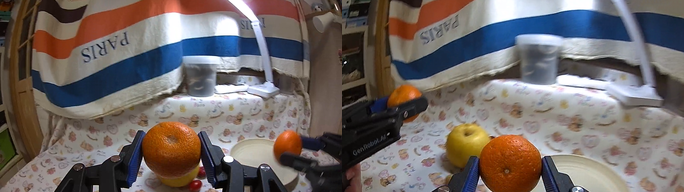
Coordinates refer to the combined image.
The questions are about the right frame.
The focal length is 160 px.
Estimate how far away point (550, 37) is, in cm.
28.4
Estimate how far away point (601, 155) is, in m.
0.293
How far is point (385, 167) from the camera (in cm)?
25.4
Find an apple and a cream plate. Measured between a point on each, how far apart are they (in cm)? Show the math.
Apple: at (465, 145), depth: about 26.0 cm
Cream plate: at (588, 177), depth: about 26.0 cm
Difference in the image plane: about 23.3 cm
Depth difference = 26.0 - 26.0 = 0.0 cm
Total distance = sqrt(difference in the image plane^2 + depth difference^2) = sqrt(23.3^2 + 0.0^2) = 23.3 cm
